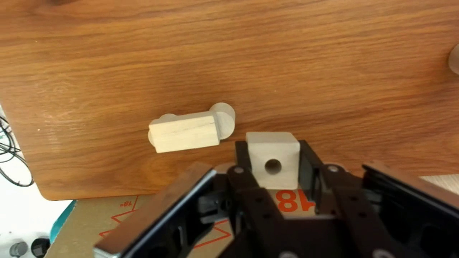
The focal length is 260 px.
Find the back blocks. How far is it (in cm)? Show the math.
Position in the image: (184, 134)
Edges: (189, 114), (196, 148)
Apparent size = sqrt((196 - 189)**2 + (148 - 114)**2) = 35 px
Real size ~ 3.1 cm
Distance from the camera = focal length * real size / apparent size = 260 * 3.1 / 35 = 23.0 cm
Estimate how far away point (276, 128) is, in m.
0.275
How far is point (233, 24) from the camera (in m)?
0.242
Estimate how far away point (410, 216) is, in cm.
10.8
